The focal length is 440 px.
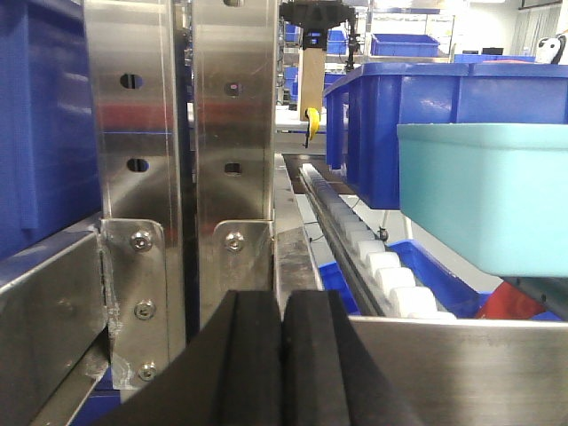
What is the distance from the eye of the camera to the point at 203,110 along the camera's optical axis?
262 mm

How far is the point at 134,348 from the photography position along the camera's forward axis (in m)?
0.311

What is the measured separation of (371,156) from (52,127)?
1.198 ft

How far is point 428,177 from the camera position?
0.432m

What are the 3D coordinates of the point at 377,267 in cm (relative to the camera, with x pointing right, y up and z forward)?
(8.5, -5.9, 34.4)

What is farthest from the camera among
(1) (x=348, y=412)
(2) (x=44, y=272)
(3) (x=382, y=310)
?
(3) (x=382, y=310)

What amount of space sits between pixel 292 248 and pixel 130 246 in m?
0.106

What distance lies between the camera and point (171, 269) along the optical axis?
29.2cm

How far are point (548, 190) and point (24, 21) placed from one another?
341 millimetres

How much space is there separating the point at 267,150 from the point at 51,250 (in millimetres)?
137

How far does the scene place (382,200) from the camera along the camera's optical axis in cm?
54.7

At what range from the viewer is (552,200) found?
0.972 feet

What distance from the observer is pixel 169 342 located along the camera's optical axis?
31.2cm

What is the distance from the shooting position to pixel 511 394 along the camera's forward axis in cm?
20.3

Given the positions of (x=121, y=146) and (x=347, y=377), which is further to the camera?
(x=121, y=146)

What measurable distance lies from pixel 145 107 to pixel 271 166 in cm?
8.3

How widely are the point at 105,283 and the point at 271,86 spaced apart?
0.168 m

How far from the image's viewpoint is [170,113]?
0.260 metres

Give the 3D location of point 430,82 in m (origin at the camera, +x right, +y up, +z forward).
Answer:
(0.182, 0.124, 0.494)

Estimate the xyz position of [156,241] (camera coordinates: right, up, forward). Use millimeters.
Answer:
(-72, -32, 284)

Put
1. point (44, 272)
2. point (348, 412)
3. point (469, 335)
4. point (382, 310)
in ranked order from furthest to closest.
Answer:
point (382, 310), point (44, 272), point (469, 335), point (348, 412)

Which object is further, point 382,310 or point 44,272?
point 382,310

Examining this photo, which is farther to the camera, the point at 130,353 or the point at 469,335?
the point at 130,353
